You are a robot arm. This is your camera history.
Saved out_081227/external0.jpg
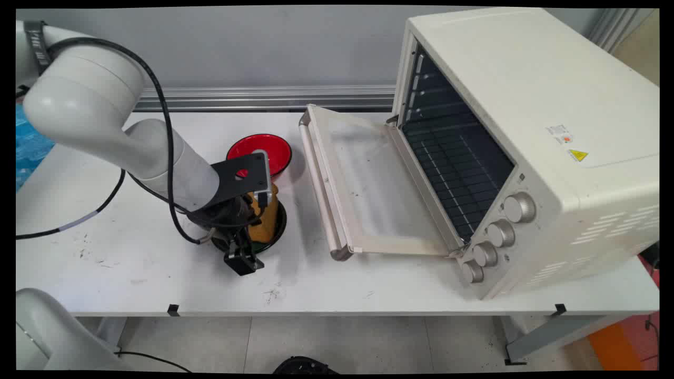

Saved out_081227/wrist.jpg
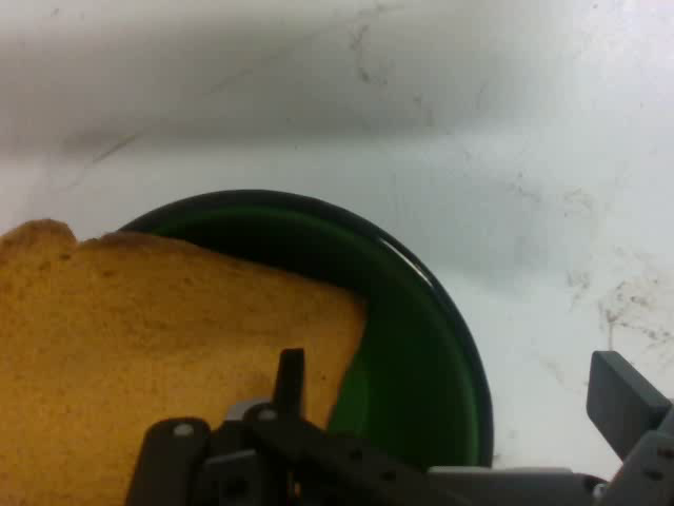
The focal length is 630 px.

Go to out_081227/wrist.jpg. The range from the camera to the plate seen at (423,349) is 22.5 cm.
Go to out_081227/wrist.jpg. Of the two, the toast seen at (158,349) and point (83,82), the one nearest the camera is the toast seen at (158,349).
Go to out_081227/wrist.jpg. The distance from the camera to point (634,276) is 25.9 cm.
